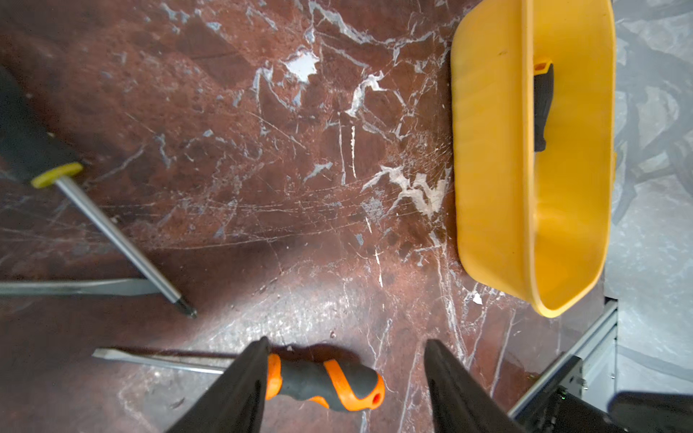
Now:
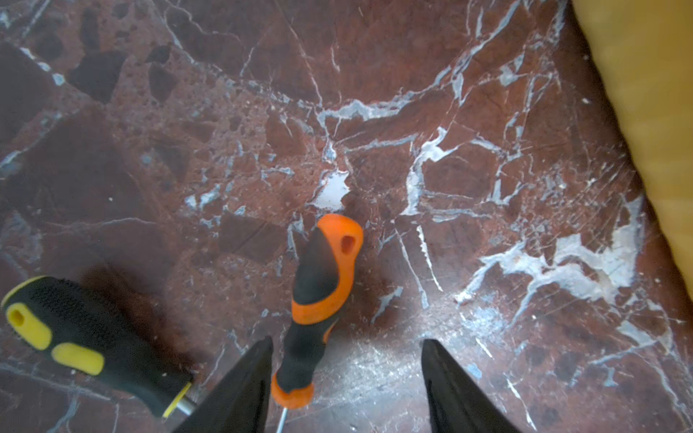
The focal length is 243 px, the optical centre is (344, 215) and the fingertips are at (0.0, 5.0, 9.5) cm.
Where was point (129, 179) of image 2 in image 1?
out of view
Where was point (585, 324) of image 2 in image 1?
[417, 226]
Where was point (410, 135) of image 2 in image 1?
[364, 63]
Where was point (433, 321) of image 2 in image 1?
[345, 196]
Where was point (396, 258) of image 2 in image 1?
[334, 141]
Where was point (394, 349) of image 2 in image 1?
[314, 207]
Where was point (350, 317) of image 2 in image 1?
[288, 170]
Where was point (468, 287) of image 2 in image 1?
[370, 181]
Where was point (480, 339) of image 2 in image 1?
[368, 218]
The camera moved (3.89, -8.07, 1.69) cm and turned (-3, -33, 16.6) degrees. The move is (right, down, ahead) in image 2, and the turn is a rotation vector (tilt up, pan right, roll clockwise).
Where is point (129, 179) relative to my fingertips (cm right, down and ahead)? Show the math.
In image 1: out of view, so can't triangulate
Estimated depth ~ 12.3 cm
Right of the camera = (x - centre x) * depth / focal length = (129 - 344) * 12.3 / 243 = -10.9 cm
Down from the camera = (y - centre y) * depth / focal length = (179 - 215) * 12.3 / 243 = -1.8 cm
From the fingertips = (right, down, depth) - fingertips = (-10.9, -1.8, 12.3) - (0.0, 5.0, 9.5) = (-10.9, -6.8, 2.8) cm
Is that point where the fingertips would close? no
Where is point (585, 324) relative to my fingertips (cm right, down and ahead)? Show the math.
In image 1: (417, 226)
Lens distortion: small
Without the rotation = (417, 226) rotated by (3, 33, -16.6) degrees = (626, 156)
Disparity in y = 156 - 324 = -168 px
Pixels from centre = 156 - 215 = -59 px
Depth = (focal length * move down - pixels from centre * move ahead) / disparity = (243 * (-8.07) - (-59) * 1.69) / (-168) = (-1961.01 - (-99.71)) / (-168) = -1861.3 / (-168) = 11.1 cm
Right of the camera ~ 11.0 cm
Down from the camera ~ 4.7 cm
From the fingertips = (right, down, depth) - fingertips = (11.0, 4.7, 11.1) - (0.0, 5.0, 9.5) = (11.0, -0.3, 1.6) cm
Is that point where the fingertips would close? no
